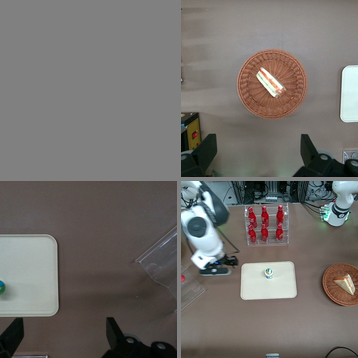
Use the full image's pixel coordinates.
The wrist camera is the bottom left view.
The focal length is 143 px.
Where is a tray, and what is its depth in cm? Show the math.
Location: (28, 261)
Endpoints: (6, 234), (6, 316)
Apparent span = 316 - 234 = 82 px
Actual span ~ 27.2 cm
Distance = focal length * actual span / apparent span = 143 * 27.2 / 82 = 47.4 cm
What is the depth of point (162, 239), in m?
0.456
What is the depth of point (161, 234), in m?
0.453
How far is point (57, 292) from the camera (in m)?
0.473
